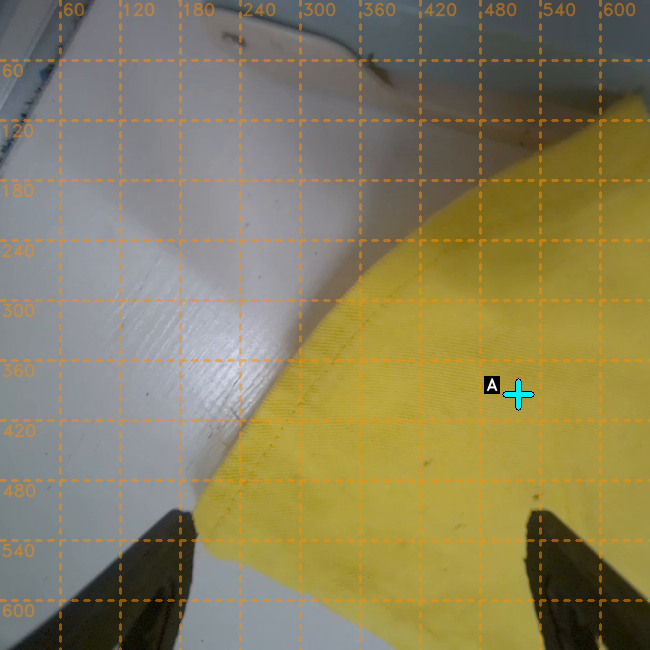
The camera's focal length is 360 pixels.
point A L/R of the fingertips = right
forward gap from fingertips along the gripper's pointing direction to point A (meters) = 0.056
